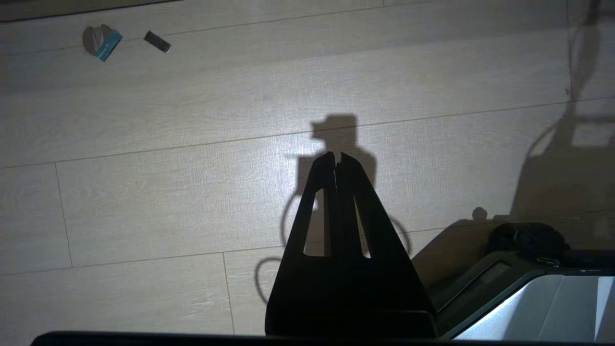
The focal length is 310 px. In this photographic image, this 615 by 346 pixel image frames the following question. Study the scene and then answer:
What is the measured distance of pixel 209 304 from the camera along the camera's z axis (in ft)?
1.871

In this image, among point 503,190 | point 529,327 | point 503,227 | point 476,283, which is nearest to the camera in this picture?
point 529,327

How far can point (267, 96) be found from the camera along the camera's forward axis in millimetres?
546

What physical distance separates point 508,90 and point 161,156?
616mm

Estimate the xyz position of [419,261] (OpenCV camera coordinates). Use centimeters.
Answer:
(19.8, 15.3, 55.7)

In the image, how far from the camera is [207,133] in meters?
0.552

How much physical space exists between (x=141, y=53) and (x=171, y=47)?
5.4 centimetres

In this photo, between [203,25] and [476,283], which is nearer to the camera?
[476,283]

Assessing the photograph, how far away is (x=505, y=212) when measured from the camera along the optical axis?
1.800 ft

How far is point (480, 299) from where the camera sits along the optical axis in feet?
1.094

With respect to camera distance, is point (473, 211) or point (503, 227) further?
point (473, 211)

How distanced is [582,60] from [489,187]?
0.855 feet

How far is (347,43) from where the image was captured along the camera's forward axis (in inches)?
21.12

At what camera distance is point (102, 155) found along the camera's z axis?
22.08 inches

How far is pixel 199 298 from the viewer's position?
0.570m

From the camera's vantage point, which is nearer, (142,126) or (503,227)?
(503,227)

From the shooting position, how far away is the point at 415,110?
542 mm

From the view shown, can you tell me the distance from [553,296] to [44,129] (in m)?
0.793

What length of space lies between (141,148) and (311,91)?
1.042 ft

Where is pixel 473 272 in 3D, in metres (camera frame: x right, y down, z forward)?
(0.202, 0.119, 0.381)

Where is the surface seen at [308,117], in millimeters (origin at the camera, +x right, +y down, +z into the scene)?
(1, -101, 547)

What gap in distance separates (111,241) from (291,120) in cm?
39.6

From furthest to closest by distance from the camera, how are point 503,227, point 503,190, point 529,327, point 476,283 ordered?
point 503,190 → point 503,227 → point 476,283 → point 529,327
